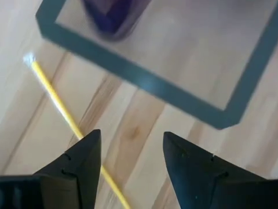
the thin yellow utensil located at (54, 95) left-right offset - left 8.8 centimetres
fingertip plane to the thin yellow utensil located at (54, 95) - 12.5 centimetres
